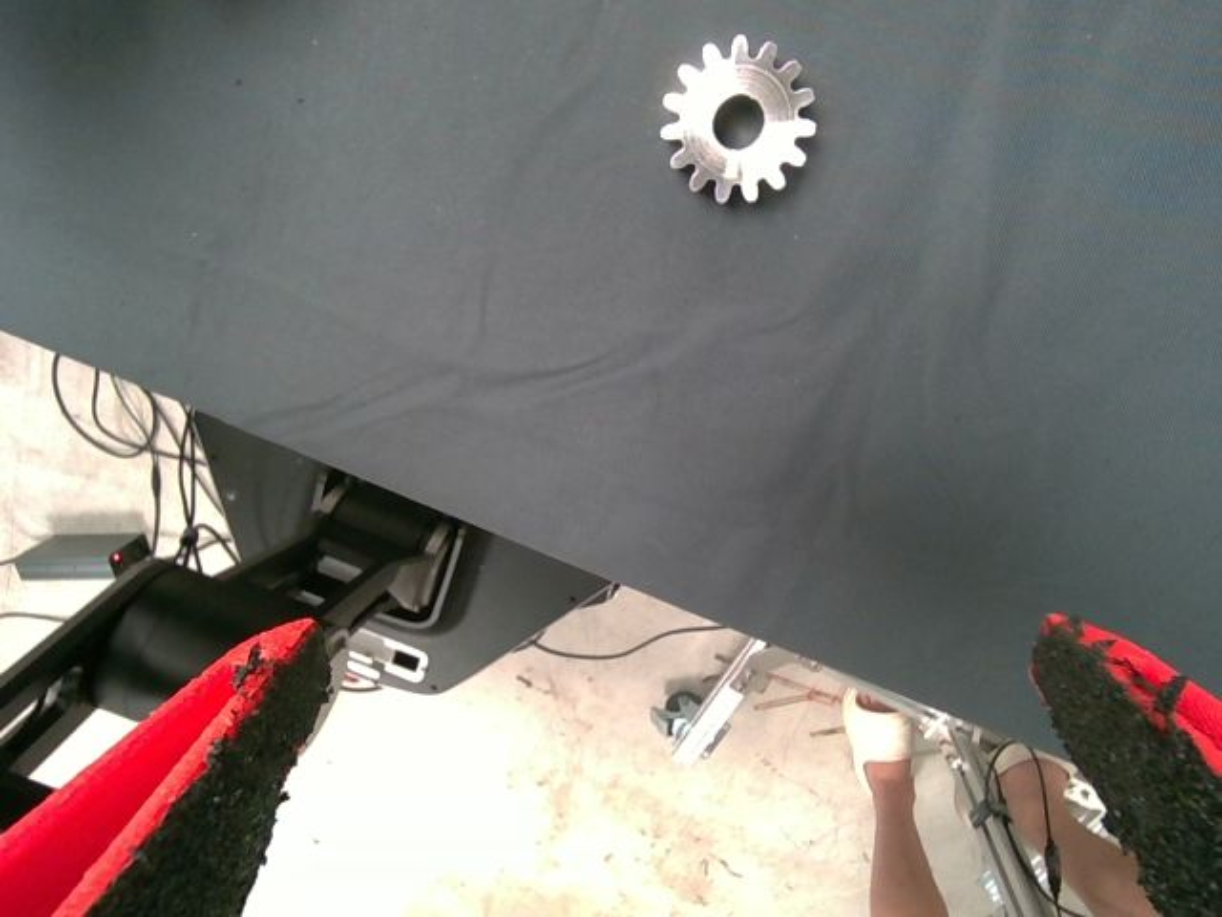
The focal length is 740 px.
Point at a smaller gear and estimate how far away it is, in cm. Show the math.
Position in the image: (715, 85)
Edges: (678, 70), (790, 165)
Size in pixels = √((790 - 678)² + (165 - 70)²) = 147 px
True size ≈ 5.1 cm
Distance = focal length × true size / size in pixels = 740 × 5.1 / 147 = 25.7 cm
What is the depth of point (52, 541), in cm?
150.3
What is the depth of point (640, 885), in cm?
168.1
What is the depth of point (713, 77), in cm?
24.9
